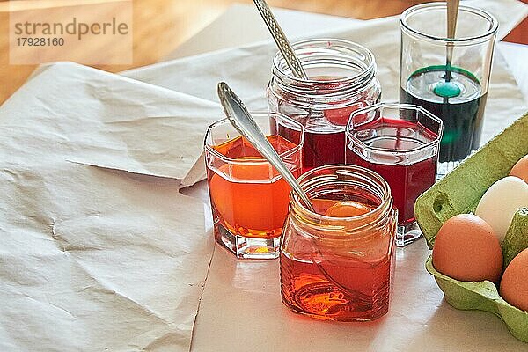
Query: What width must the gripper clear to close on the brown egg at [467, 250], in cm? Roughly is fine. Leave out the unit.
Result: 5
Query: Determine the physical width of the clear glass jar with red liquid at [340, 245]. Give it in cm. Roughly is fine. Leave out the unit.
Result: 7
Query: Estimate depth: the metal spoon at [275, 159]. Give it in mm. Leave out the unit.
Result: 830
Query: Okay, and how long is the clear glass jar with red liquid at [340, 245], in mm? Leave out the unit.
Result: 97
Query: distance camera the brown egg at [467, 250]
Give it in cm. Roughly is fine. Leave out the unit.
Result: 81
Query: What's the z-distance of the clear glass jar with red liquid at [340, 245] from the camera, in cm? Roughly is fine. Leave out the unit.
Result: 81
